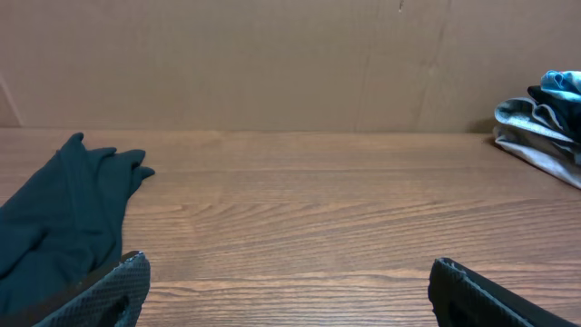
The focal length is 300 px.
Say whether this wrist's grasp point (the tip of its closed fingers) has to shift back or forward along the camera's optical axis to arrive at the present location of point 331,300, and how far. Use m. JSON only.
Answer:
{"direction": "forward", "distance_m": 0.183}

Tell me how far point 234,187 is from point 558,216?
0.47 meters

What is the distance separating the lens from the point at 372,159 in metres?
0.53

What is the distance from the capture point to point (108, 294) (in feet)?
0.24

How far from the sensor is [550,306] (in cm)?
28.6

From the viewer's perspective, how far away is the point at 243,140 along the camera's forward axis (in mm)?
573

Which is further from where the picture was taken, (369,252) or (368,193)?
(368,193)

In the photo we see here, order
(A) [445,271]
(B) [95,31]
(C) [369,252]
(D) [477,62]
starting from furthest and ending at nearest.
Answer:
(D) [477,62], (B) [95,31], (C) [369,252], (A) [445,271]

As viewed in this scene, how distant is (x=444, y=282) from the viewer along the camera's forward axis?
8.8 cm

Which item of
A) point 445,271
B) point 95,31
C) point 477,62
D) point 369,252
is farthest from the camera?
point 477,62

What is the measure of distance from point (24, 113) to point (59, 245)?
0.40m

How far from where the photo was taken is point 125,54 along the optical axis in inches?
20.12

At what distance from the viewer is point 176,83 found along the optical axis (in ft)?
1.79

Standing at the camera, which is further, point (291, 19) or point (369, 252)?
point (291, 19)

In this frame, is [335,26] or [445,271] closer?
[445,271]

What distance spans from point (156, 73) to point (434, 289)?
1.859 feet

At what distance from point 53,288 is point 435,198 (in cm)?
46.5

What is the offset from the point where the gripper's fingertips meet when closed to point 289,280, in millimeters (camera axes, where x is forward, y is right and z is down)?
(201, -2, 82)

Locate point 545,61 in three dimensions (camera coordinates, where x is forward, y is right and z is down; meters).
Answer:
(0.628, 0.545, -0.222)

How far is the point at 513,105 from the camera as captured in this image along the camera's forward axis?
587 millimetres

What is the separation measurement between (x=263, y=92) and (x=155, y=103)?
20.7 centimetres

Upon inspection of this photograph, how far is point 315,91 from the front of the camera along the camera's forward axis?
0.59 metres

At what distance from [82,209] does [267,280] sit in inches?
9.38

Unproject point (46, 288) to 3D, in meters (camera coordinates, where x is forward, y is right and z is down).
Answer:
(0.255, -0.214, 0.108)

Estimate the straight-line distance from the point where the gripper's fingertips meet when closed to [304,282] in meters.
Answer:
0.22

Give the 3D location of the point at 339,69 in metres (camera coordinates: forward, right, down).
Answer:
(0.573, 0.093, -0.185)

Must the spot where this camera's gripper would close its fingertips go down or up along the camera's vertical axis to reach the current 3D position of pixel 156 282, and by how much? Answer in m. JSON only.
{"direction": "down", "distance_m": 0.080}
